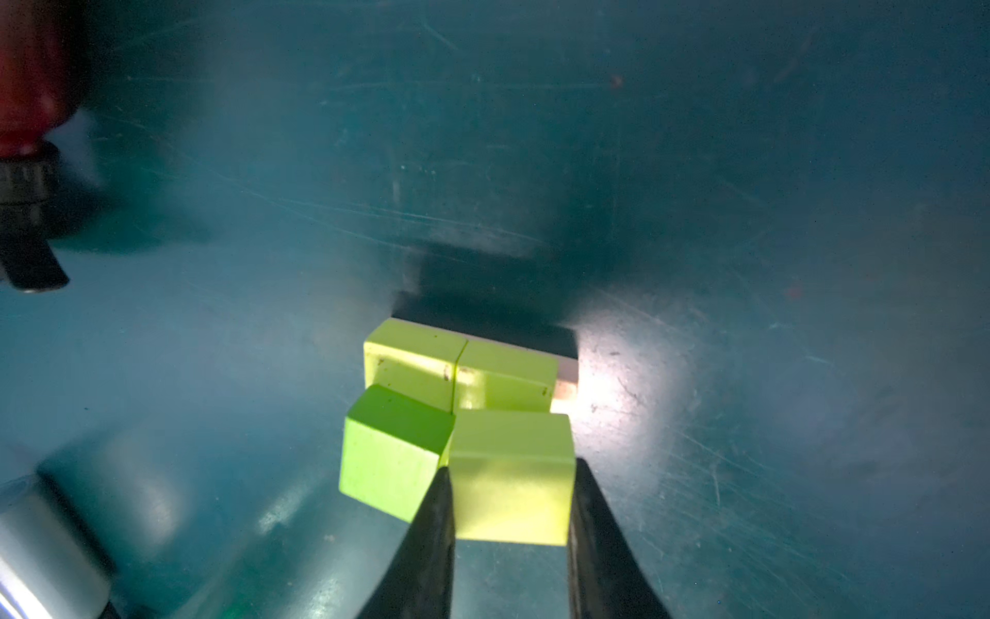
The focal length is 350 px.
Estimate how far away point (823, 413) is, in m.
0.11
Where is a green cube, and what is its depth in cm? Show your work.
Position in the image: (507, 379)
Edges: (456, 374), (556, 380)
Span in the image = sqrt((556 - 456)^2 + (380 - 374)^2) = 100 px
Real span ≈ 3.0 cm
Distance from the camera = focal length * real span / span in the image = 350 * 3.0 / 100 = 10.5 cm
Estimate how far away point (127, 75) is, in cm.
12.7
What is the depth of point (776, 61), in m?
0.09
